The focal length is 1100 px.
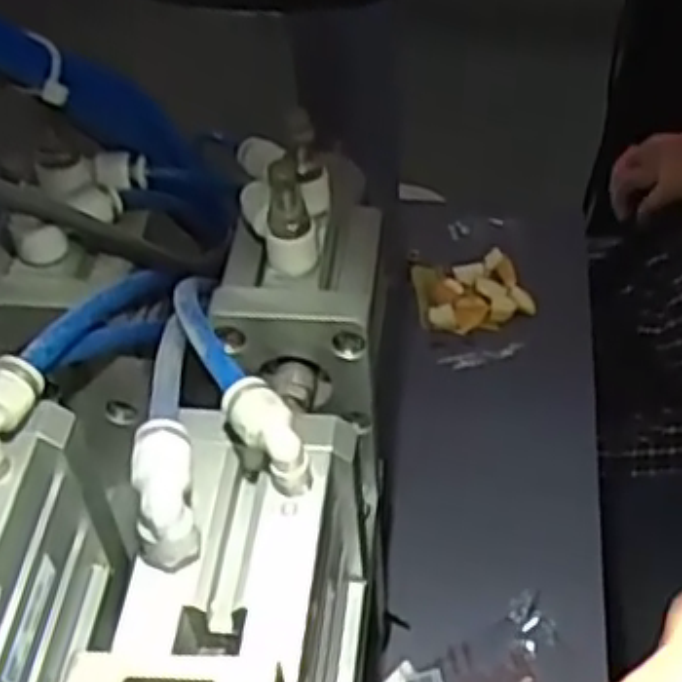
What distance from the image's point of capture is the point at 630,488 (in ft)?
2.302

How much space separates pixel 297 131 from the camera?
1.044ft

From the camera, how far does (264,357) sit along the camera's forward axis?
32.4 cm

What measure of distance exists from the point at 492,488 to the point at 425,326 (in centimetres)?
10.4

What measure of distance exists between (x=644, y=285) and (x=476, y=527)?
1.141 ft

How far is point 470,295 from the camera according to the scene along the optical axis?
21.16 inches

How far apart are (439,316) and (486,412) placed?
6.2 centimetres

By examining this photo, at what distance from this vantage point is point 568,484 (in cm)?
45.1

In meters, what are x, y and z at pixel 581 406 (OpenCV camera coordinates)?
(0.107, 0.029, 0.482)

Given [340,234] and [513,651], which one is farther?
[513,651]

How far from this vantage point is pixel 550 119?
94.3 cm

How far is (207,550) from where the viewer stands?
0.249 m

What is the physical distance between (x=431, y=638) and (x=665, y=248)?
1.373 feet

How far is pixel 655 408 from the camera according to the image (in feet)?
2.398

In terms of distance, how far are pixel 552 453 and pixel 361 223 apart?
16.4 centimetres

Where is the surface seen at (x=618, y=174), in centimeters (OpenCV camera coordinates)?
(19.7, -11.8, 77.2)

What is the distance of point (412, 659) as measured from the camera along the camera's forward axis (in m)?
0.402

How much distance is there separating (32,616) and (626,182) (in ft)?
1.951

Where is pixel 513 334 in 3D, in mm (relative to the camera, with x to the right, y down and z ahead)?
(83, -3, 524)
